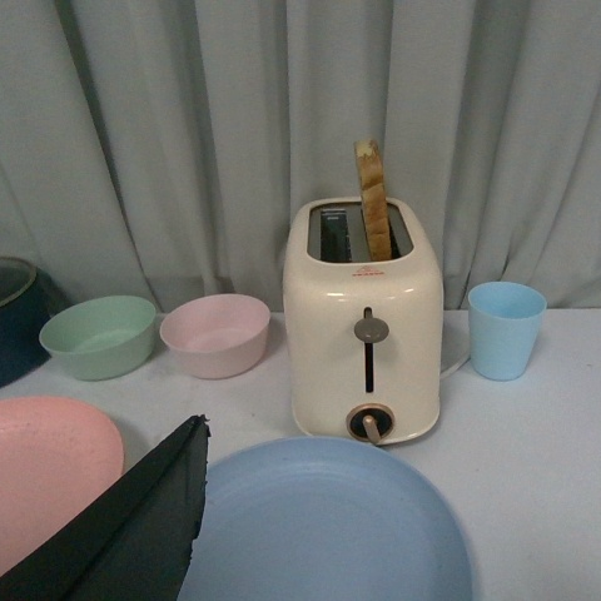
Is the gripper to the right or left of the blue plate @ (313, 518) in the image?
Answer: right
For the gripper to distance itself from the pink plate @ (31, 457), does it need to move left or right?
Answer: right
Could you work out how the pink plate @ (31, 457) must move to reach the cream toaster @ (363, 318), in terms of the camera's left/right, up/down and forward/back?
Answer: right by 28.7 cm / up by 12.3 cm / back by 7.3 cm
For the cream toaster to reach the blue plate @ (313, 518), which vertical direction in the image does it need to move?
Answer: down
